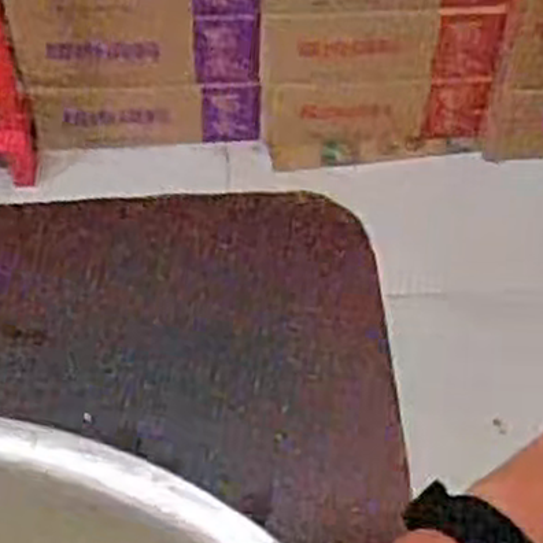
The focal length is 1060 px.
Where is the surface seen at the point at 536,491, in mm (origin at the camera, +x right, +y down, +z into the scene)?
(98, 81, 404)

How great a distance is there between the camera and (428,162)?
1.740m

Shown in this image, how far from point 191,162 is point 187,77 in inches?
7.15

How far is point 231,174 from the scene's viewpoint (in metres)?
1.756

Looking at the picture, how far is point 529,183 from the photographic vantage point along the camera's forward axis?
1768mm

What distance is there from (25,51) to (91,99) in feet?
0.444

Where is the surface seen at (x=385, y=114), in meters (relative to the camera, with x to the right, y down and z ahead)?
(0.181, -0.250, 1.665)

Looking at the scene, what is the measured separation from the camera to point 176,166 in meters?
1.733

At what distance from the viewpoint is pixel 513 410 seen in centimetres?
154.0

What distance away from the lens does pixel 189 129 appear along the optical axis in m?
1.685

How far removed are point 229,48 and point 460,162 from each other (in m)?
0.442

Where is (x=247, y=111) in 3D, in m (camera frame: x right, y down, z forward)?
(-0.039, -0.256, 1.667)

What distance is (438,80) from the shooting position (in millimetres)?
1615

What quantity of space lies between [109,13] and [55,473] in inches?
41.04

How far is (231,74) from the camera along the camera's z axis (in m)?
1.597

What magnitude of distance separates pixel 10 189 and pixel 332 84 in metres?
0.554

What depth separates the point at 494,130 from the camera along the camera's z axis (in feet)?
5.534
